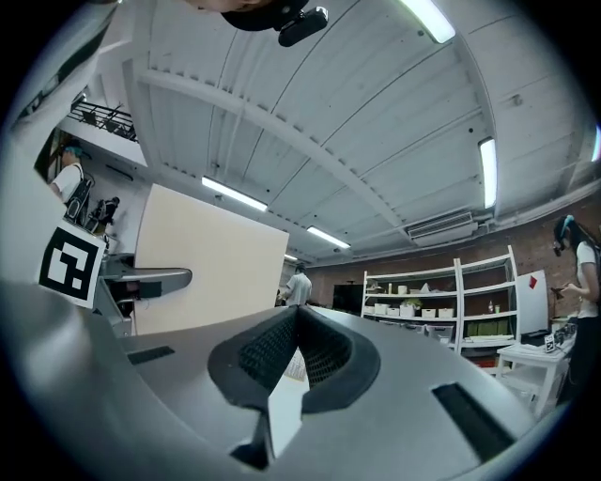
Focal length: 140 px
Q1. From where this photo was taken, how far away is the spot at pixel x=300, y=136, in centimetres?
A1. 147.1 centimetres.

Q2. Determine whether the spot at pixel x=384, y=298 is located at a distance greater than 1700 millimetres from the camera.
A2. Yep.

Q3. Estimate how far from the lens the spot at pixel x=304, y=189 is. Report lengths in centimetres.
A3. 235.0 centimetres.

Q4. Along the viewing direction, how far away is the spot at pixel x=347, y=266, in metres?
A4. 4.600 metres.

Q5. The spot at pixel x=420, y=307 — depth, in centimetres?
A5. 197.1 centimetres.

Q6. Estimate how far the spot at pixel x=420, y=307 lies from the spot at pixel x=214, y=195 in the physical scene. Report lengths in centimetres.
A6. 504.1 centimetres.

